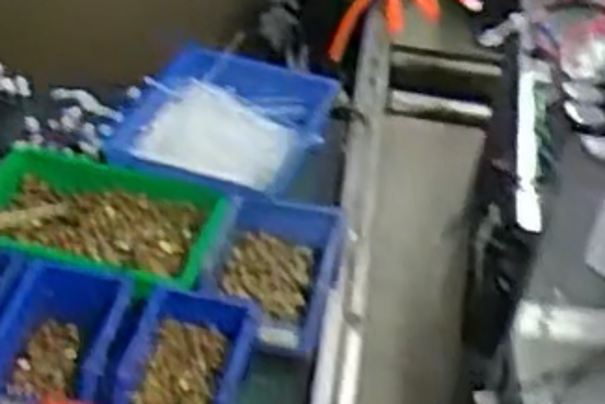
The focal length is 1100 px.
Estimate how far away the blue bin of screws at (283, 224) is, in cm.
109.9
